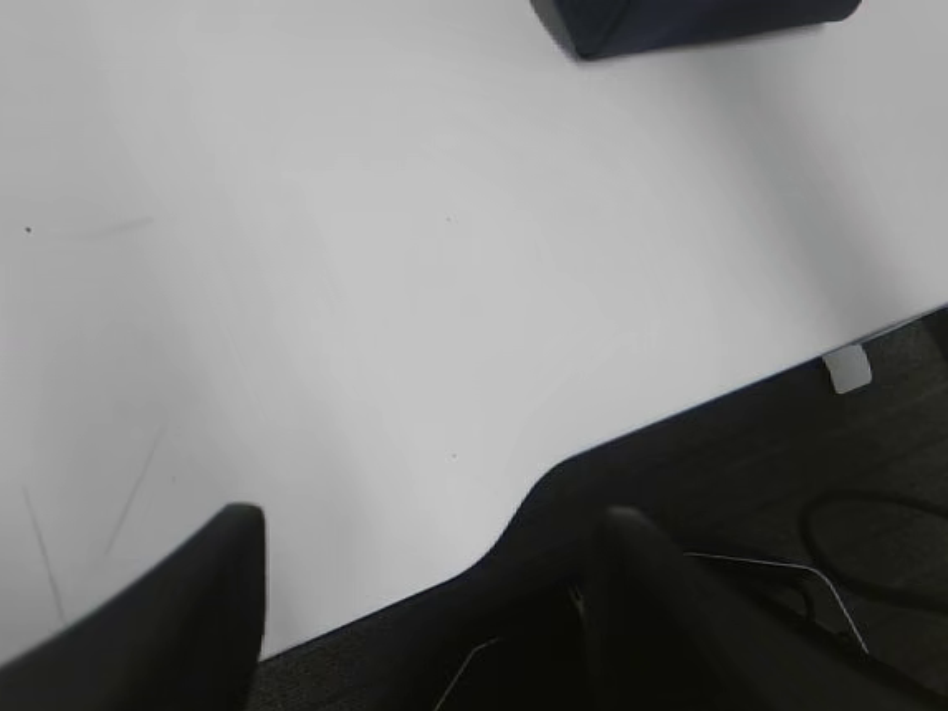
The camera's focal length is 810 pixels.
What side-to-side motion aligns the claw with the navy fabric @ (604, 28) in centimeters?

Measured sideways from the fingers, the position of the navy fabric @ (604, 28) is 7.4 centimetres right.

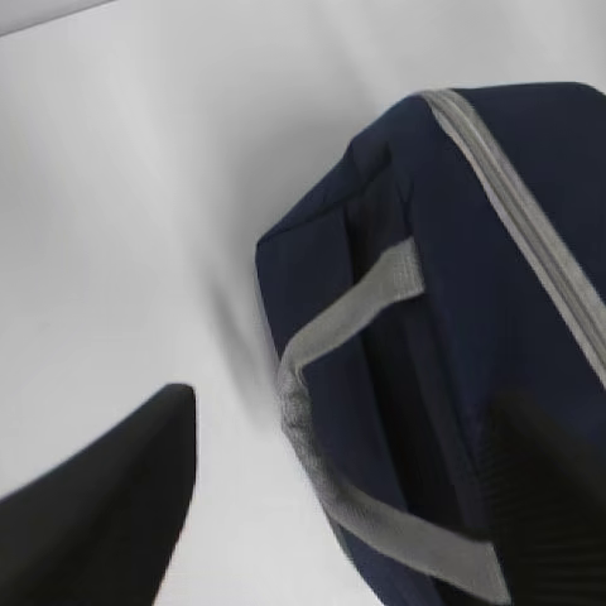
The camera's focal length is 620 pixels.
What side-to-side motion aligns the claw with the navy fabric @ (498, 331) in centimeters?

Measured sideways from the fingers, the position of the navy fabric @ (498, 331) is 4.8 centimetres right.

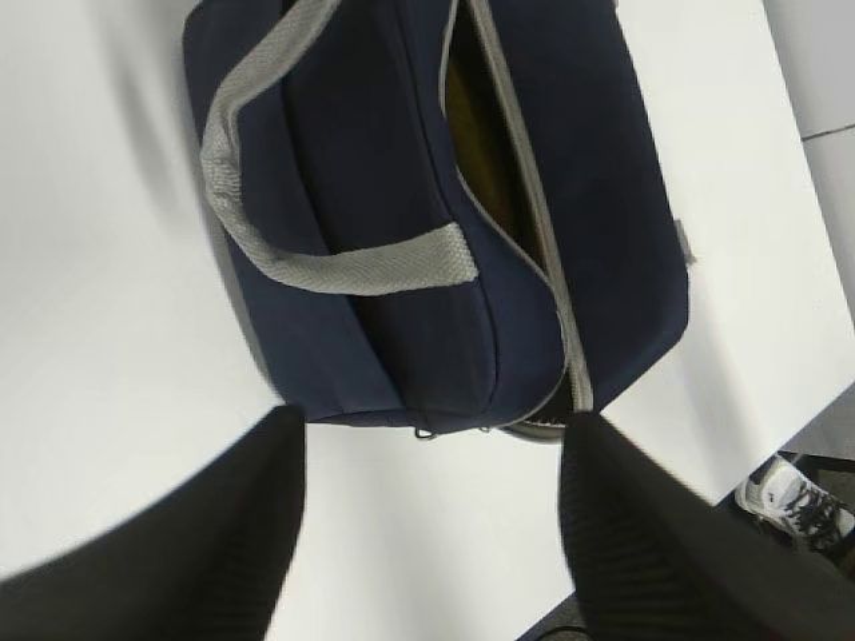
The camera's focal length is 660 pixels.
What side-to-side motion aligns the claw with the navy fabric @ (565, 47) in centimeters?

Measured sideways from the fingers, the position of the navy fabric @ (565, 47) is 5.2 centimetres right.

